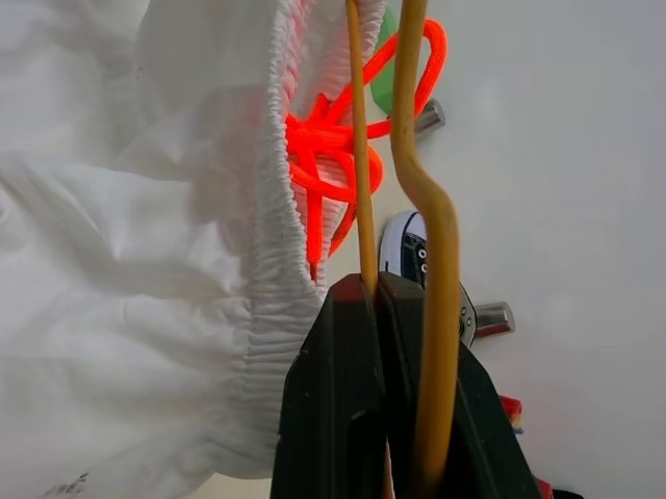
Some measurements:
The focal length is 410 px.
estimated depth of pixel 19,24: 20.3 centimetres.
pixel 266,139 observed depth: 10.8 centimetres.
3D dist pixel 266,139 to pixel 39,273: 12.0 centimetres.
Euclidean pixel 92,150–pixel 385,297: 18.7 centimetres.
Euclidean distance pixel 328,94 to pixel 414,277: 35.5 centimetres.
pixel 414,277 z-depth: 46.6 centimetres.
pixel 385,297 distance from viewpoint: 7.7 centimetres.
